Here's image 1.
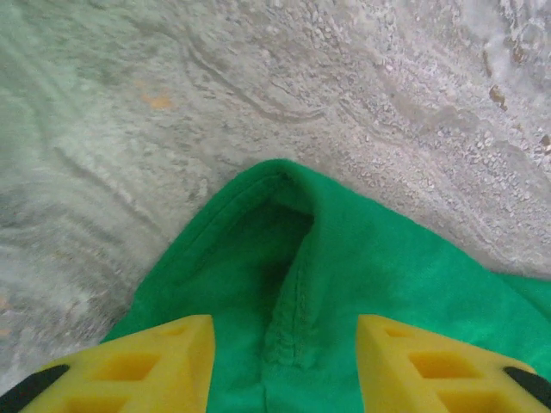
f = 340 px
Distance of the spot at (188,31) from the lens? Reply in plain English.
The camera is 10 cm from the spot at (188,31).
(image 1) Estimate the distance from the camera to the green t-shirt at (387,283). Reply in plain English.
Looks like 13 cm.
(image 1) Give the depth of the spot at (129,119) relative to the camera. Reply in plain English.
It's 10 cm away.
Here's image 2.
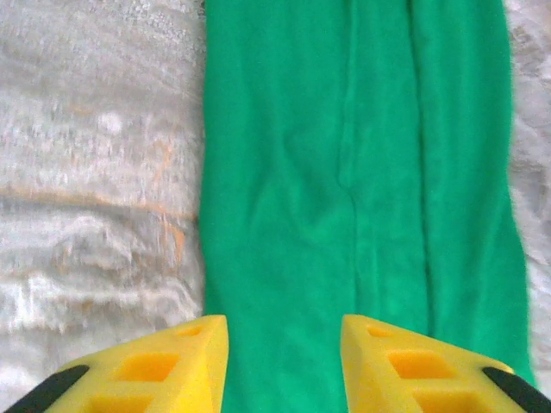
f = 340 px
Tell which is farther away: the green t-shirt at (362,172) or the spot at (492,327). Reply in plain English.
The spot at (492,327) is farther.
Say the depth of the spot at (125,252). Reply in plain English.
I'd say 16 cm.
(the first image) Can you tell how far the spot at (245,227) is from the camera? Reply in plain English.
Estimated at 12 cm.
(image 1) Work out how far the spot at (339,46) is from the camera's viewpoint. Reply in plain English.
Maybe 12 cm.
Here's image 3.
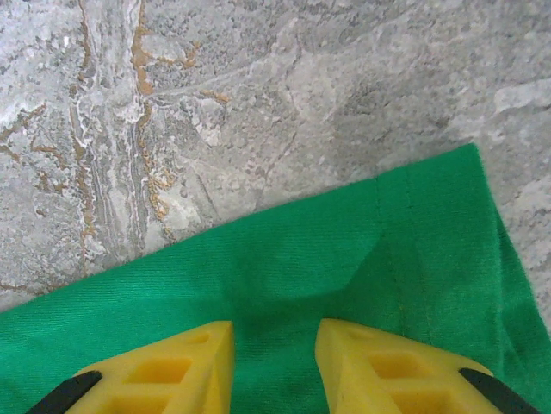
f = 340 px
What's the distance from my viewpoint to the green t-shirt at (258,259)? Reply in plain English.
Looks like 9 cm.
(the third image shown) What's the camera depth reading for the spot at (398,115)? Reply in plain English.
Its depth is about 8 cm.
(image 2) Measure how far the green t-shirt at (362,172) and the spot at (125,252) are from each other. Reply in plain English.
Estimated: 15 cm.
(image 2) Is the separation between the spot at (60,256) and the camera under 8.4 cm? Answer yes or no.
no
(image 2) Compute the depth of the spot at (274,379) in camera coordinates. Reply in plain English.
Roughly 18 cm from the viewpoint.
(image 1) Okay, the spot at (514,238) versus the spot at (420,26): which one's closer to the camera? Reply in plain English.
The spot at (420,26).
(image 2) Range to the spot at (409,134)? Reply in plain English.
Estimated at 24 cm.
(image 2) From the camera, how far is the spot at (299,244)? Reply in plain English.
I'd say 19 cm.
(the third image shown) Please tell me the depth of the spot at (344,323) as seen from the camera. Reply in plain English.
Depth: 9 cm.
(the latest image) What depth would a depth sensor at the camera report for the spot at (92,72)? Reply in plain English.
10 cm.
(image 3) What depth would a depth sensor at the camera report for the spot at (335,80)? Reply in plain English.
That's 8 cm.
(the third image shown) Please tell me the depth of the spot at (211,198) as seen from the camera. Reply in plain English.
About 10 cm.
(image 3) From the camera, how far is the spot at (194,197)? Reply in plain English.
The depth is 10 cm.
